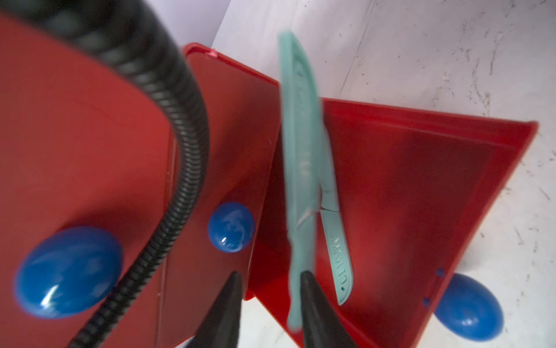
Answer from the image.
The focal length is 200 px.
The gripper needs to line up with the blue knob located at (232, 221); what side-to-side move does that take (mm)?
Estimate: 23 mm to the left.

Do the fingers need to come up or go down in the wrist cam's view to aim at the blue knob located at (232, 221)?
Camera frame says up.

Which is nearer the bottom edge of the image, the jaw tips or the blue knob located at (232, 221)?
The jaw tips are nearer the bottom of the image than the blue knob located at (232, 221).

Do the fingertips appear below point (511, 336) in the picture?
No.

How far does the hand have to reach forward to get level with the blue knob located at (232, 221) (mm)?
Estimated 23 mm.

